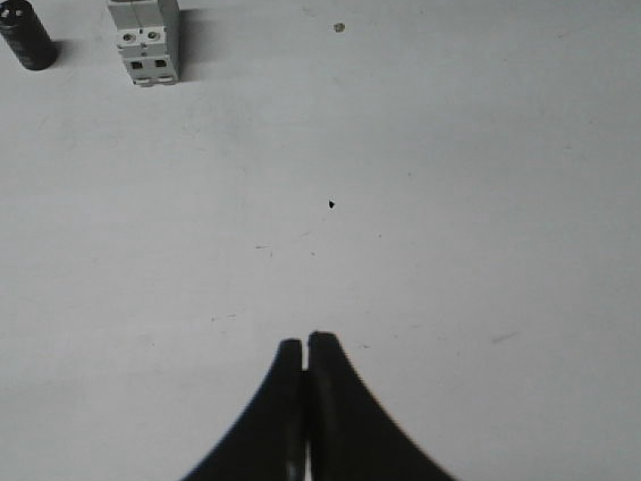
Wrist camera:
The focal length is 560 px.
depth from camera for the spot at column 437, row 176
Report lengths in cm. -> about 40.0 centimeters
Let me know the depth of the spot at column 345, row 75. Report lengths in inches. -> about 17.4 inches
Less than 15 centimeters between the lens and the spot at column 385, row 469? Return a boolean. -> true
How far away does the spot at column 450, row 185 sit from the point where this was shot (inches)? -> about 15.6 inches
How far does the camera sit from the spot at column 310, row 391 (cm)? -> about 9.2 centimeters
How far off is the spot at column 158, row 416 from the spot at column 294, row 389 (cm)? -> about 26.5 centimeters
